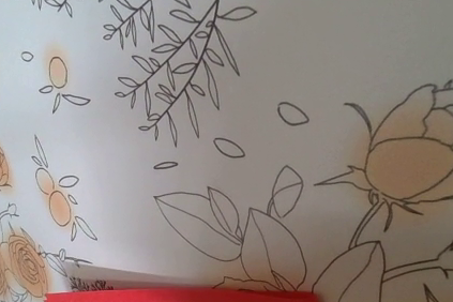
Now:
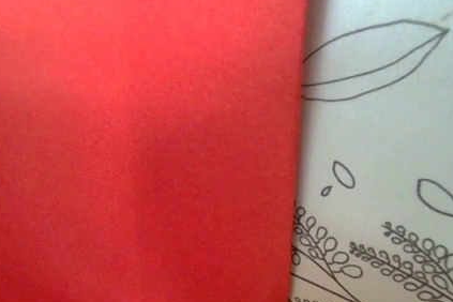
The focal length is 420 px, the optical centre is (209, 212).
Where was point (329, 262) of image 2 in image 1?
moved
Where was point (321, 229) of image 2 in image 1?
moved
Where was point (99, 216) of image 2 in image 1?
out of view
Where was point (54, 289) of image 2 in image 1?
out of view
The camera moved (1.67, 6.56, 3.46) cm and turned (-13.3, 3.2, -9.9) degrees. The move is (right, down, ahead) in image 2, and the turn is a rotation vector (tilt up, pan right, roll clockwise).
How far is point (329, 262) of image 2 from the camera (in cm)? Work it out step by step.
Same point in image 1: it moved, so can't triangulate
Depth ≈ 6.9 cm
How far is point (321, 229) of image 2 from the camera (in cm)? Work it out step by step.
Same point in image 1: it moved, so can't triangulate
Depth ≈ 6.8 cm
